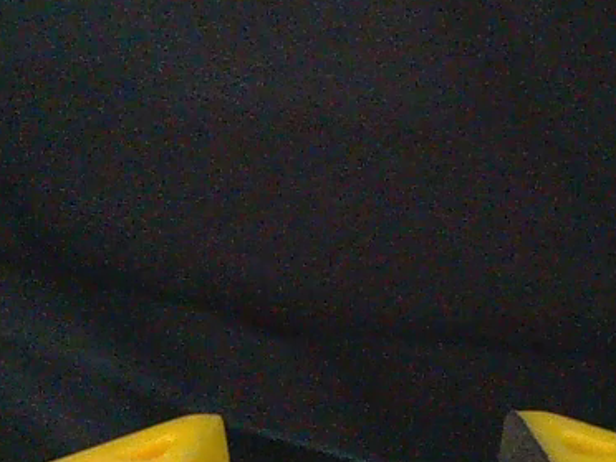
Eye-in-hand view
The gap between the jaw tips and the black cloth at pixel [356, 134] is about 11 centimeters.
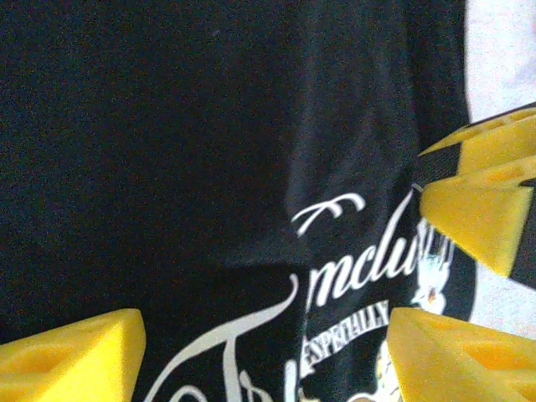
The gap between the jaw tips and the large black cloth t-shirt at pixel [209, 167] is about 5 centimeters.
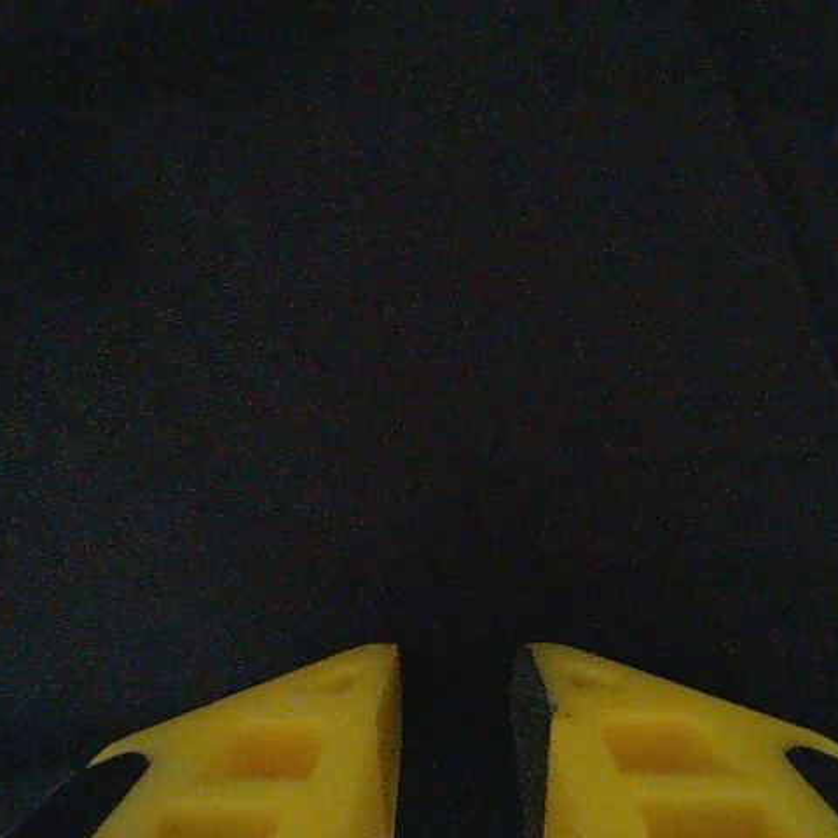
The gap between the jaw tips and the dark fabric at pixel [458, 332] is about 5 centimeters.
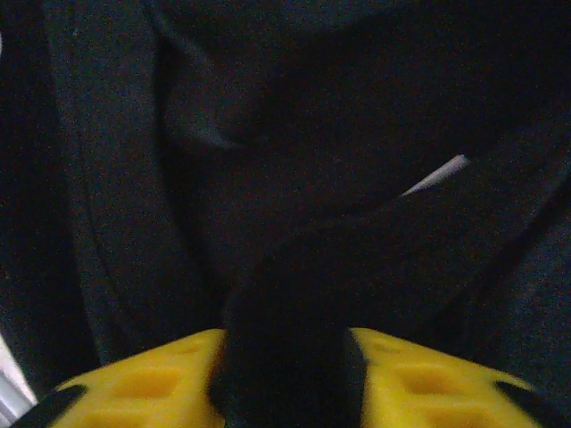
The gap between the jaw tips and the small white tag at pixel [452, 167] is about 7 centimeters.
